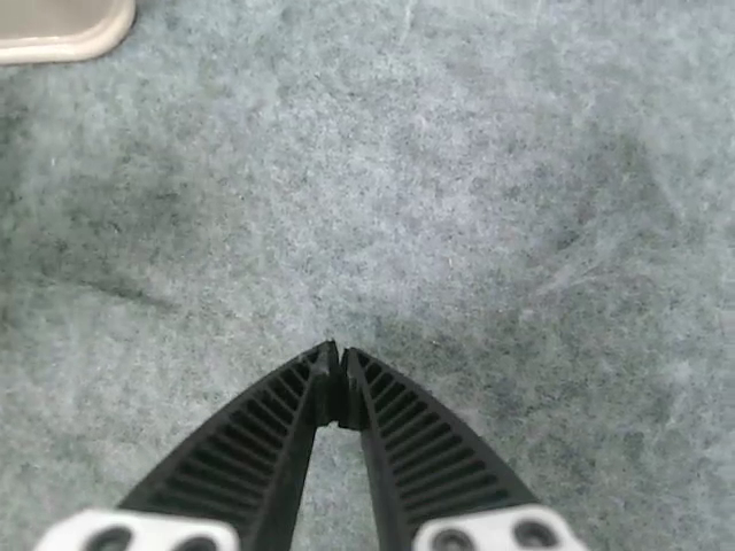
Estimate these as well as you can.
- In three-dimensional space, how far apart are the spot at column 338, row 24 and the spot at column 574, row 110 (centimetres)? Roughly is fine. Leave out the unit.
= 8
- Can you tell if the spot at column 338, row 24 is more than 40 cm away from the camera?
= no
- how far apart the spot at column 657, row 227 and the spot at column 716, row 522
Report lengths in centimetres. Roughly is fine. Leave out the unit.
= 9
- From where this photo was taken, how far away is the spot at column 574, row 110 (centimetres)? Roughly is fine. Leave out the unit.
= 17
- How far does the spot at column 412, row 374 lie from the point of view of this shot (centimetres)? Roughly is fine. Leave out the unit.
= 15
